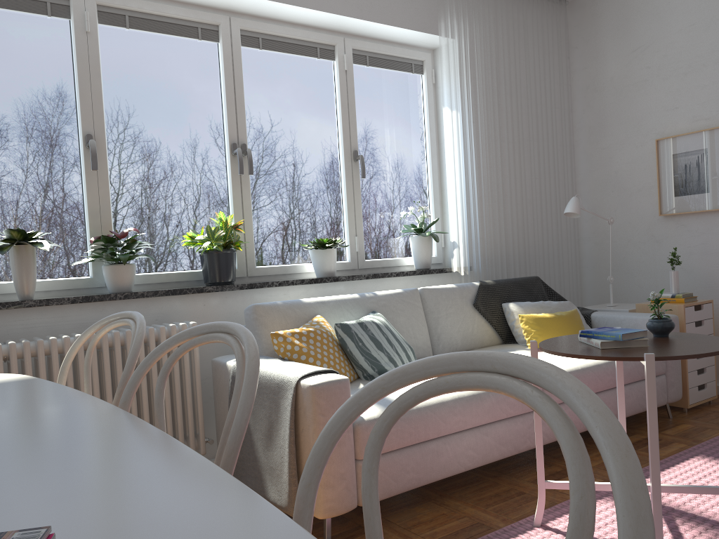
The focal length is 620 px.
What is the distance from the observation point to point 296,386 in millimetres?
2267

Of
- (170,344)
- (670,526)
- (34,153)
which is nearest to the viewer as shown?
(170,344)

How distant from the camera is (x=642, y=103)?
4.36 meters

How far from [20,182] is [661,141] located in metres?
3.89

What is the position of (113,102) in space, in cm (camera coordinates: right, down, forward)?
(-124, -90, 313)

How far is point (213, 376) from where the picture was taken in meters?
2.94

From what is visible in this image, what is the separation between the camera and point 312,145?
12.4 ft

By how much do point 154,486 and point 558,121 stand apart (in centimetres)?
449

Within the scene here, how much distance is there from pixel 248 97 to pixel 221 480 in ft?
10.4

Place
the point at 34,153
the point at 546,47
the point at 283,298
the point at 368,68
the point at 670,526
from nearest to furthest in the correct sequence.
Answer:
the point at 670,526 < the point at 34,153 < the point at 283,298 < the point at 368,68 < the point at 546,47

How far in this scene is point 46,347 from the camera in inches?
101

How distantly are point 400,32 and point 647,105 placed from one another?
1.82 meters

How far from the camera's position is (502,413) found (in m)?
2.70

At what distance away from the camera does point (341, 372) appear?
2.75 meters

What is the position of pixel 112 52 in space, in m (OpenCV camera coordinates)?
(-1.24, -1.15, 3.14)

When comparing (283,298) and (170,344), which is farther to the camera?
(283,298)

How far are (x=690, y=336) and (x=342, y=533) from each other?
4.77 ft

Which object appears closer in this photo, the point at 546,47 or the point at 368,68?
the point at 368,68

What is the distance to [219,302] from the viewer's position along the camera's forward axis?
317 cm

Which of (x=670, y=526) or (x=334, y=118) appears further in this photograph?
(x=334, y=118)

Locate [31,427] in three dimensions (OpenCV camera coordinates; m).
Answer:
(-0.54, 0.24, 1.03)

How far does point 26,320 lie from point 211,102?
1.51 meters

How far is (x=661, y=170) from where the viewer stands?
13.9 ft
